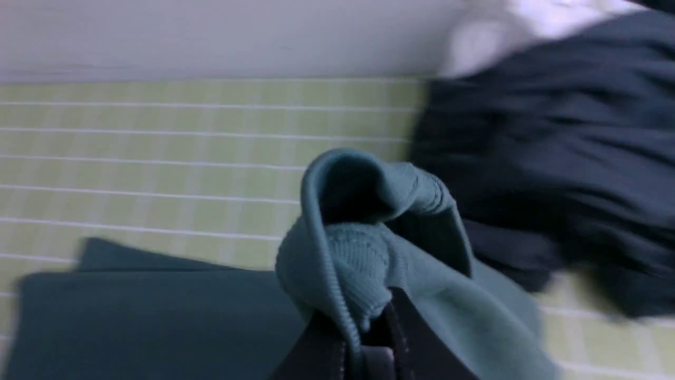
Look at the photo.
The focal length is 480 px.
Between pixel (436,349) and pixel (536,84), which is nearer the lens? Answer: Looks like pixel (436,349).
Of pixel (126,115) and pixel (23,290), is the latter farther from the camera? Answer: No.
Could you estimate how far pixel (641,120) is from the camera? Answer: That's 34.3cm.
Identify the one closer to the camera: pixel (604,271) or pixel (1,283). Answer: Pixel (604,271) is closest.
